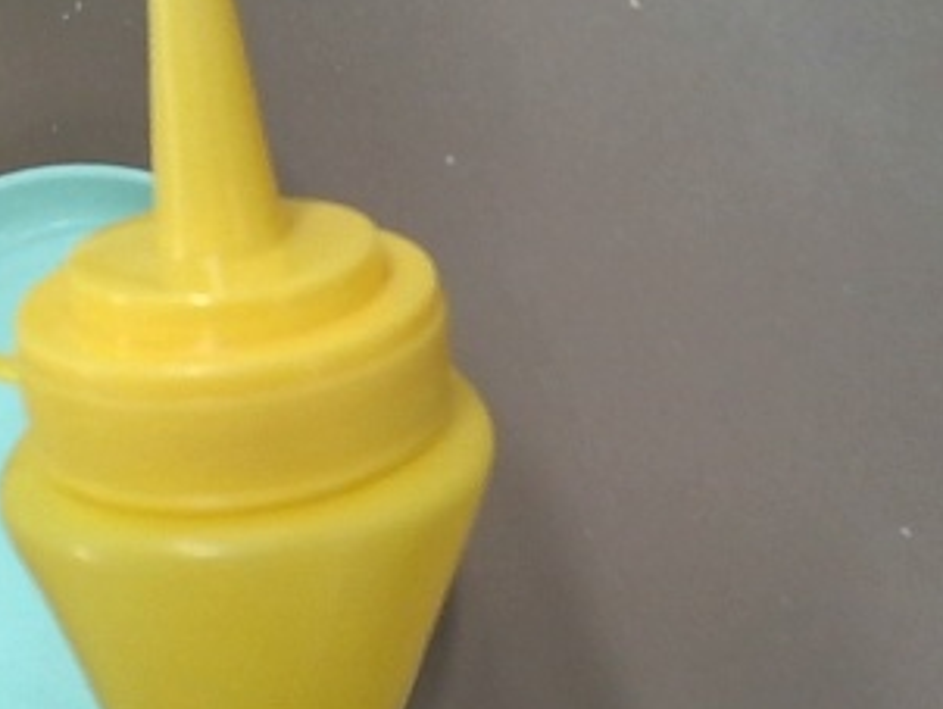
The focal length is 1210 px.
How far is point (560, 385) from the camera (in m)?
0.317
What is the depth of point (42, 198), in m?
0.330
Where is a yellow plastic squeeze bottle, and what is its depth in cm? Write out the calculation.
Location: (245, 485)
Opposite edges: (13, 458), (451, 576)
Span in pixels = √((451 − 13)² + (576 − 458)²) = 454 px
Real span ≈ 3.9 cm
Depth = focal length × real span ÷ span in pixels = 1210 × 3.9 ÷ 454 = 10.4 cm
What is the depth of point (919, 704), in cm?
29.7
